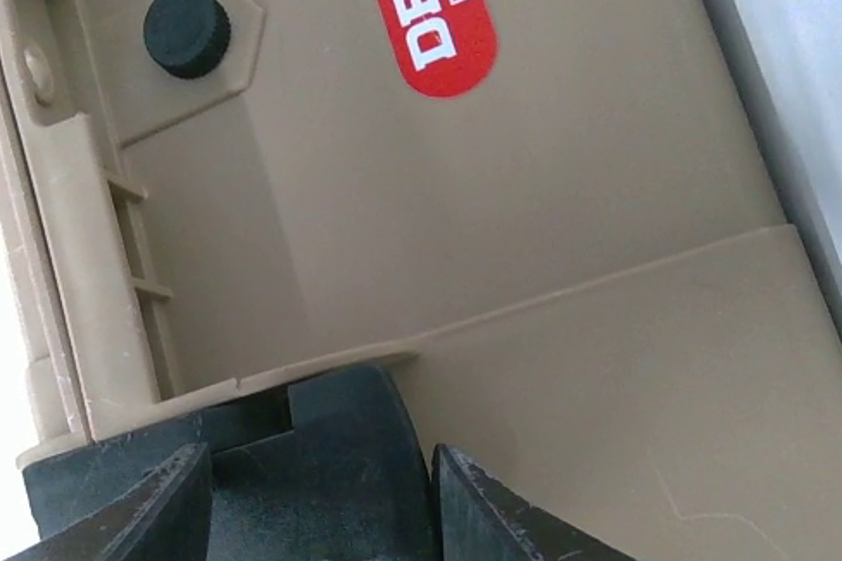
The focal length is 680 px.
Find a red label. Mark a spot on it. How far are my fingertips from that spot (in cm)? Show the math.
Where the fingertips would meet: at (316, 450), depth ~ 14.9 cm
Red label: at (437, 19), depth ~ 17.1 cm
Ahead = object depth - fingertip depth = 17.1 - 14.9 = 2.2 cm
Right of the fingertips ~ 3.1 cm
Down from the fingertips ~ -10.6 cm
Straight-line distance = sqrt(ahead**2 + right**2 + down**2) = sqrt(2.2**2 + 3.1**2 + (-10.6)**2) = 11.3 cm
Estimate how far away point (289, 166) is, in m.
0.180
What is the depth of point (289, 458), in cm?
14.6
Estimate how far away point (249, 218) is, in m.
0.183
